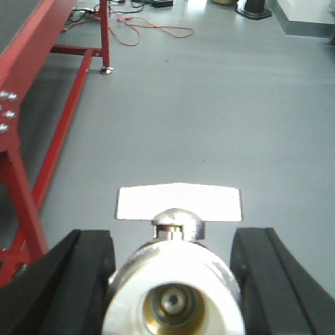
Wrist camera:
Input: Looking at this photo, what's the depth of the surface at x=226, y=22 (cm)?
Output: 284.4
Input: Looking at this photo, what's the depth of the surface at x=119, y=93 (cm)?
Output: 201.4
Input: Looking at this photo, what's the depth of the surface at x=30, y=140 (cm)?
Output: 167.4
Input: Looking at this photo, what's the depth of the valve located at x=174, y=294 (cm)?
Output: 11.4
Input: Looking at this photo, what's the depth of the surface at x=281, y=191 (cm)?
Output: 155.2
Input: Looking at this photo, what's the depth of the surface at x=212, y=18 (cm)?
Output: 287.3
